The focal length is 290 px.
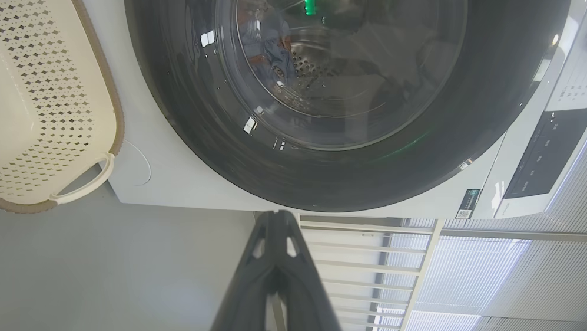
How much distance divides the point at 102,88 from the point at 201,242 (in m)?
0.71

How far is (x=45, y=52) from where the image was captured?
1.212 feet

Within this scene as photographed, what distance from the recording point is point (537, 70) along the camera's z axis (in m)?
0.30

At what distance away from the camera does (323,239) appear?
1.64 m

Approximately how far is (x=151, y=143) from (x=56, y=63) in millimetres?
165

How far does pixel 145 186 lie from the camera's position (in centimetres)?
52.5

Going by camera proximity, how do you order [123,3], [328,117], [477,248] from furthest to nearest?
[477,248], [328,117], [123,3]

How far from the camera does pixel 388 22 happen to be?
1.153 feet

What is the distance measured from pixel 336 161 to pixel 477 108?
18.0cm

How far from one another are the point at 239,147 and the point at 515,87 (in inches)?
13.11

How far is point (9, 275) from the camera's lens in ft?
1.22

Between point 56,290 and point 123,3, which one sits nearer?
point 123,3

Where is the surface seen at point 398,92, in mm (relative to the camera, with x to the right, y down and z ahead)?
(138, -94, 381)

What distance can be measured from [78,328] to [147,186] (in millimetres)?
279

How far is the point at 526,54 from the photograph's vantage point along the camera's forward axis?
0.976ft

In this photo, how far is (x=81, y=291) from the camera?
19.49 inches

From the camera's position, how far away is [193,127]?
15.04 inches

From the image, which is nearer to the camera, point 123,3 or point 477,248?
point 123,3

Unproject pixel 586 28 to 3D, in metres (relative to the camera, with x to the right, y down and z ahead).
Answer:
(0.320, -0.150, 0.307)

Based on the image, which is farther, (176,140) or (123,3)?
(176,140)

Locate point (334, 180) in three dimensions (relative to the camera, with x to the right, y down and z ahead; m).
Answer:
(0.059, 0.022, 0.418)

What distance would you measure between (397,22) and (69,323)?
685 millimetres

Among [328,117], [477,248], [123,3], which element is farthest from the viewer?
[477,248]
